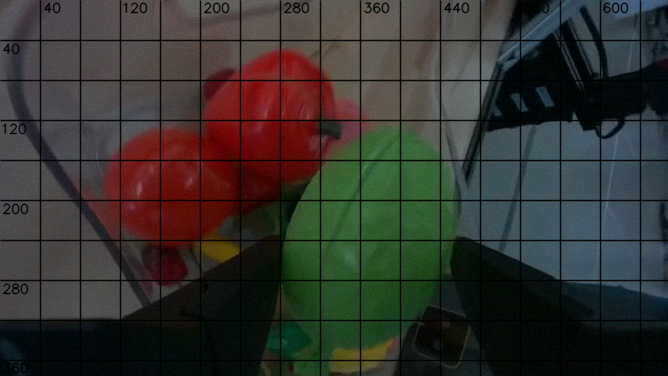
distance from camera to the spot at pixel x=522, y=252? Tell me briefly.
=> 215.5 centimetres.
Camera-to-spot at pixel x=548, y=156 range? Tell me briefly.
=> Roughly 240.6 centimetres.
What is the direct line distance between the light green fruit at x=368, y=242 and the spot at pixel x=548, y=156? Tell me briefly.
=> Around 278.1 centimetres, point to point.
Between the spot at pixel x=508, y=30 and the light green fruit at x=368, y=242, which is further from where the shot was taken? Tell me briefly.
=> The spot at pixel x=508, y=30, I'd say.
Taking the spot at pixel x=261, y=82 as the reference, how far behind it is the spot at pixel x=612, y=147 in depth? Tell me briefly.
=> 309.9 centimetres farther.
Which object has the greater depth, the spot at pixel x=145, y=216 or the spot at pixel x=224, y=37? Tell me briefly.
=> The spot at pixel x=224, y=37 is more distant.
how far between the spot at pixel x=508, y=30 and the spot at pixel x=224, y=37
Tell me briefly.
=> I get 36.8 centimetres.
